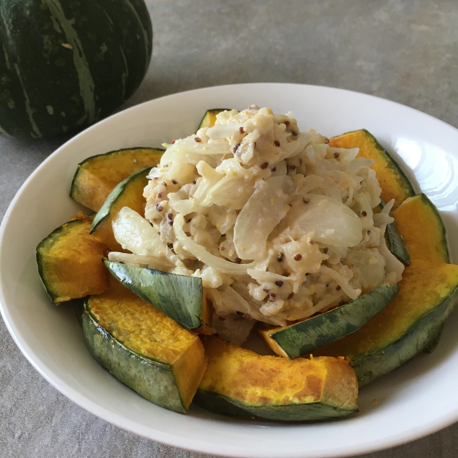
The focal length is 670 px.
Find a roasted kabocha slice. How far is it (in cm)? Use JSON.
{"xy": [275, 384], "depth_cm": 25.7}
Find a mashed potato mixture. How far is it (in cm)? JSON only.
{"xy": [262, 221], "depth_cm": 28.3}
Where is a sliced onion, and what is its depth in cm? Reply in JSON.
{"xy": [205, 253], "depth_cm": 28.6}
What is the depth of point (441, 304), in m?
0.273
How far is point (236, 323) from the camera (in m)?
0.294
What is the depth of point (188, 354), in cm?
26.2
